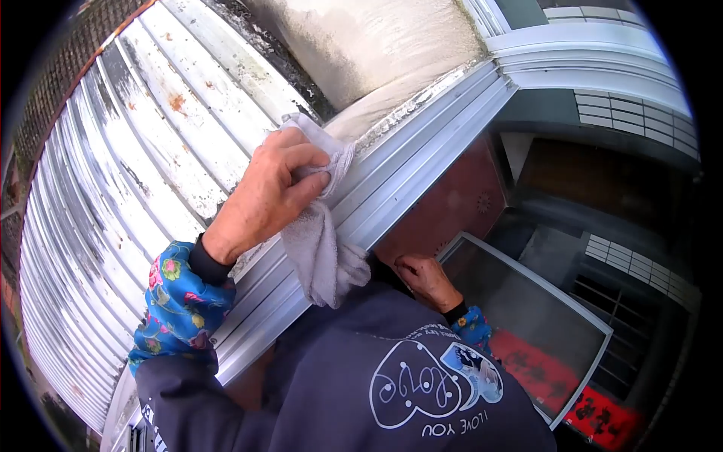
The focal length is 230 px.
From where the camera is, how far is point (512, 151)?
144.4 centimetres

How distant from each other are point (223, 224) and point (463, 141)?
37.5 cm

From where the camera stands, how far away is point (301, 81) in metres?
1.127

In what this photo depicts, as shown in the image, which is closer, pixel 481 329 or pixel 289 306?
pixel 289 306

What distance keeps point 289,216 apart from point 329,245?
71 mm

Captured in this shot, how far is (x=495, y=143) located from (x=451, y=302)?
5.335 feet

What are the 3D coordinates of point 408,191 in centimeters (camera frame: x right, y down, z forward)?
(8.1, -6.1, 33.2)

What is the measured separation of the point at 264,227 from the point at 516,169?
6.776 feet

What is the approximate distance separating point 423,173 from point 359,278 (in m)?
0.182

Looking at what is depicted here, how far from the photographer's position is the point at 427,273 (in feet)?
1.298

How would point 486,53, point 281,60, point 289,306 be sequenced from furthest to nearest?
point 281,60 → point 486,53 → point 289,306

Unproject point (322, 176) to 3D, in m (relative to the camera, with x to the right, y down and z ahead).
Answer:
(-0.031, -0.058, 0.235)

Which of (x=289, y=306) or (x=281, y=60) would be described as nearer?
(x=289, y=306)

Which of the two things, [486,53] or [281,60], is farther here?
[281,60]

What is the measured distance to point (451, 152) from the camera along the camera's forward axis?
0.341 m

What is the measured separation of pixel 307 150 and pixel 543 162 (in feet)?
6.262

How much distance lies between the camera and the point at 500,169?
1.569m

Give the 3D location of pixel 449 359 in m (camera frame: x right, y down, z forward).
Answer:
(0.100, 0.131, 0.199)

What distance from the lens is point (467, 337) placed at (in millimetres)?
340

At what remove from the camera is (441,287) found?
1.265 ft

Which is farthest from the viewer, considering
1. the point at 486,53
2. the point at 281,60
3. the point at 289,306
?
the point at 281,60

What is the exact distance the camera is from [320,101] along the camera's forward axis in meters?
1.208

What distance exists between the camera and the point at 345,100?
100.1cm
